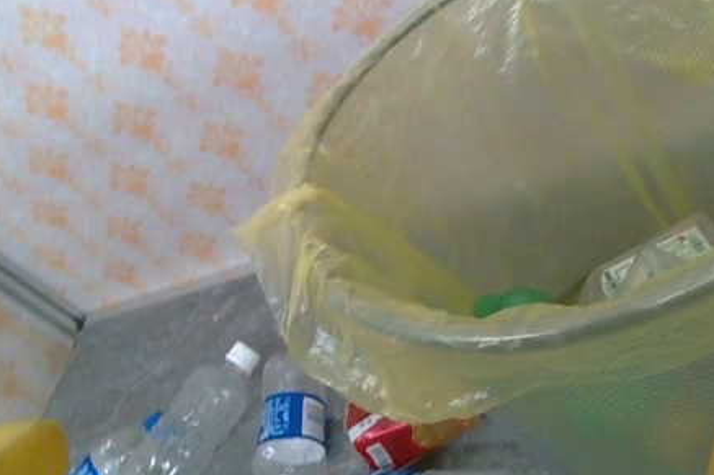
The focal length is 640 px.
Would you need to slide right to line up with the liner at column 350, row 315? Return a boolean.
false
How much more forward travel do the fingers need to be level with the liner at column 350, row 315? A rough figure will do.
~5in
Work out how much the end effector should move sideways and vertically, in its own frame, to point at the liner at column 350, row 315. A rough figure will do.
left by 1in; down by 3in
